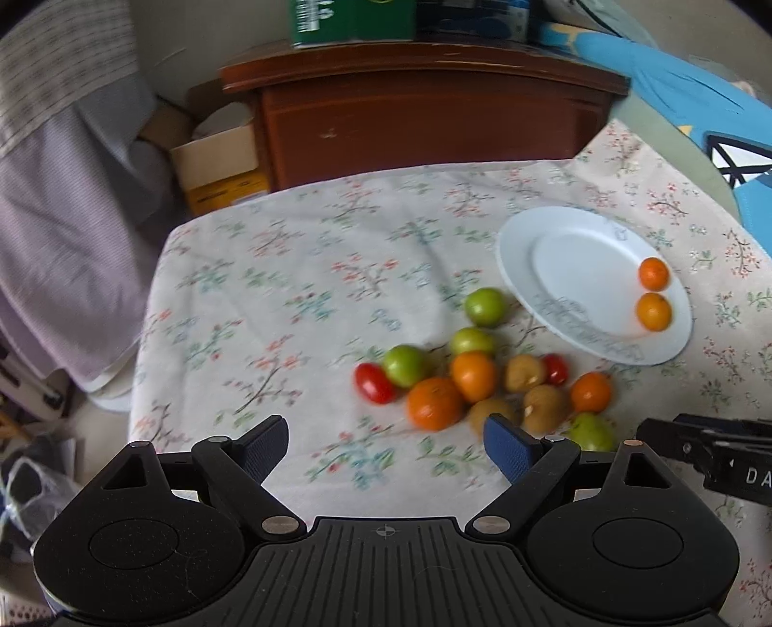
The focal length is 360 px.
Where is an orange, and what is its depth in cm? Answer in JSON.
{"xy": [435, 403], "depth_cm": 20.1}
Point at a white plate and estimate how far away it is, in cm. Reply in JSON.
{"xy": [569, 262], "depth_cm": 30.6}
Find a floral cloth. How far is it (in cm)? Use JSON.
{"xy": [271, 294], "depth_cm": 29.0}
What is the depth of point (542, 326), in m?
0.265
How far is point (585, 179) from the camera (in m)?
0.410
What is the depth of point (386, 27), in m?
0.246
